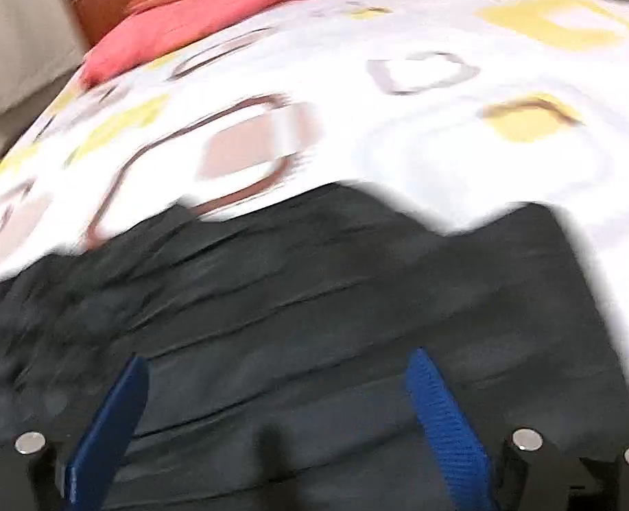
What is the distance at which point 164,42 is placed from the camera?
114.1 cm

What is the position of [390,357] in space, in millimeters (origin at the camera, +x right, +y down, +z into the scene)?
(37, 49, 198)

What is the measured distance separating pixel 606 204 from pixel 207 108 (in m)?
0.52

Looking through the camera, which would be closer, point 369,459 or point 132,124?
point 369,459

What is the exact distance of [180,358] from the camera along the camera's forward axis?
222 millimetres

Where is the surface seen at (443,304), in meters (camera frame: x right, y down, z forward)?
(0.067, 0.025, 0.210)

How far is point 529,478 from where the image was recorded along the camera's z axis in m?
0.06

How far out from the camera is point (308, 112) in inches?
17.65

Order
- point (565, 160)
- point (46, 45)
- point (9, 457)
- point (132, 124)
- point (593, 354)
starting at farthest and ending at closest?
point (46, 45)
point (132, 124)
point (565, 160)
point (593, 354)
point (9, 457)

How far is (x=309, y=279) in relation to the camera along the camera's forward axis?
0.24m

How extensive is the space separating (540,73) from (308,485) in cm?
45.0

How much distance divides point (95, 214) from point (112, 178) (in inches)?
3.14

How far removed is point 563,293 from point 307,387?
5.39 inches

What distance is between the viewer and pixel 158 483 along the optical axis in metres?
0.17

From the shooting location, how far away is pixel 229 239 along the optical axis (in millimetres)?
283

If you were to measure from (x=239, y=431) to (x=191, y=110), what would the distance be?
0.52m

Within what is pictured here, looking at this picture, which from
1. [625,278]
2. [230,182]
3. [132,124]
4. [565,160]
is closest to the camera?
[625,278]

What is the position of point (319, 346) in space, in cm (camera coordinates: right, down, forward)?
(0.3, 4.6, 21.0)

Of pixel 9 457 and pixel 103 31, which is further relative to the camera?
pixel 103 31

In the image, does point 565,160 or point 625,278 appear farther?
point 565,160

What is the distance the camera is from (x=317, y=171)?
35.1 cm

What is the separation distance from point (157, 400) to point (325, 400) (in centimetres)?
9.2

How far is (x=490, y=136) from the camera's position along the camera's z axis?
320mm
